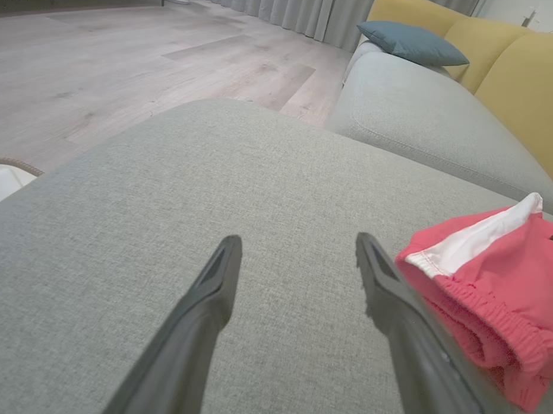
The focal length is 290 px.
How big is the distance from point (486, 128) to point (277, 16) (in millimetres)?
3356

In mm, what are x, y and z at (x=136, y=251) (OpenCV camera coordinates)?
(-95, 31, 203)

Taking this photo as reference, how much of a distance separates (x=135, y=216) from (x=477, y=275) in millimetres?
244

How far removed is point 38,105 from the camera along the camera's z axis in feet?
3.214

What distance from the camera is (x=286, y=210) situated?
0.262 meters

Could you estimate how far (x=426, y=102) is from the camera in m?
0.761

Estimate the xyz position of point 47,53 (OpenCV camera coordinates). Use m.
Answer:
(-0.999, -0.672, 1.309)

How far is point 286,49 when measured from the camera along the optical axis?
2.562 meters

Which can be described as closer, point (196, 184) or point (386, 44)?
point (196, 184)

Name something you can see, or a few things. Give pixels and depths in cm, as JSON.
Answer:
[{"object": "garment", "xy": [516, 300], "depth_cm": 15.5}, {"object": "blue pillow", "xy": [410, 41], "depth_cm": 145.3}]

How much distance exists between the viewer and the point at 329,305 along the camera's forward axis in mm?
197

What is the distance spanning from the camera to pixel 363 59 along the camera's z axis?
4.209 ft

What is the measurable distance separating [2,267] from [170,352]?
0.189 meters

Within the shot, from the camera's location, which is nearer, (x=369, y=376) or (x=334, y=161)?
(x=369, y=376)

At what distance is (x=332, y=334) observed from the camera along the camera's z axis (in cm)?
18.3

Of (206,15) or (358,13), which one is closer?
(206,15)

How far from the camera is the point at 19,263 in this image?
186mm

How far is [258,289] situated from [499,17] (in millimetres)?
3047
